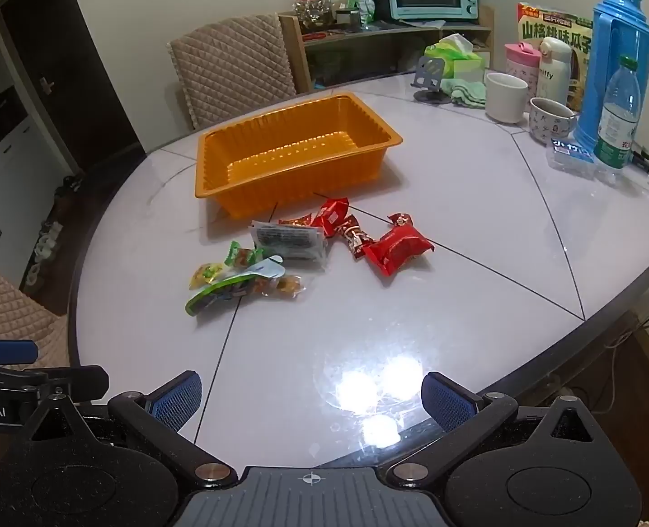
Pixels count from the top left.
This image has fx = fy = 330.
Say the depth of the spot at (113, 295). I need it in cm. About 40.6 cm from the camera.
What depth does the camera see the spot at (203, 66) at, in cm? Roughly 107.9 cm from the viewpoint.
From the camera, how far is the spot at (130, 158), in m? The spot at (130, 158) sits about 2.545 m away.
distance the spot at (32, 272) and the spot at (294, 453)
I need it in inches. The distance is about 94.9 in.
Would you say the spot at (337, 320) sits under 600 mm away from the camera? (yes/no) Yes.
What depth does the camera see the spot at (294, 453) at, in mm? Somewhere near 251 mm.
